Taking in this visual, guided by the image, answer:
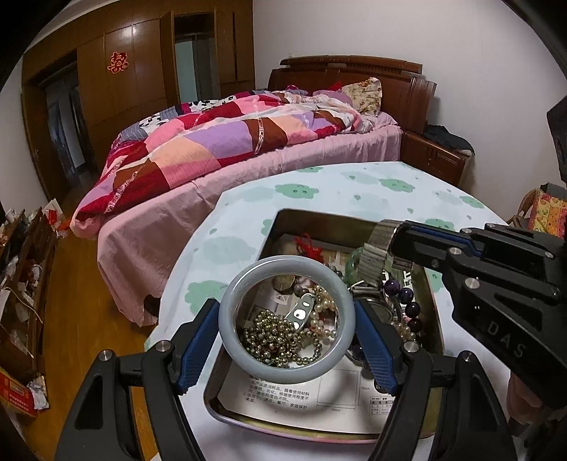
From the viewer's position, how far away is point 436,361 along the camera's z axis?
0.202 feet

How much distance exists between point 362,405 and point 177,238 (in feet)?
2.432

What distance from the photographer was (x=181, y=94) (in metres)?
2.743

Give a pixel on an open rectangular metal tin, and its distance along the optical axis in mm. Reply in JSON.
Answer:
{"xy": [283, 221], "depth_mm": 237}

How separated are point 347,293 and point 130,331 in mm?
1040

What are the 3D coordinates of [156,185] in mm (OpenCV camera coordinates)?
(-437, -200, 627)

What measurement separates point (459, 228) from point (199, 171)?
30.33 inches

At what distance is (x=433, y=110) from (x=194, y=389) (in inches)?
83.74

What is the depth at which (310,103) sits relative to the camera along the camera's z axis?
1.289 metres

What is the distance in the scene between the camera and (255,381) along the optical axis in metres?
0.135

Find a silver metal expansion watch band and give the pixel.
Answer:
[372, 259]

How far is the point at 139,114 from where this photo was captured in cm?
202.5

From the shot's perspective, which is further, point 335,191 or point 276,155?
point 276,155

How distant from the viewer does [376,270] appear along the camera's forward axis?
0.112 metres

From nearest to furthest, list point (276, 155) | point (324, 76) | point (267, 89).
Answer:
point (276, 155) → point (324, 76) → point (267, 89)

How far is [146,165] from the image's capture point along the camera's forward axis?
64.3 cm

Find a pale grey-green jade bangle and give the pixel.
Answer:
(230, 319)

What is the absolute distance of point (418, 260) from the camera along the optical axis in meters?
0.104

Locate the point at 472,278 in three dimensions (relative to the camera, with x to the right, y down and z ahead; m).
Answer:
(0.076, 0.014, 0.064)
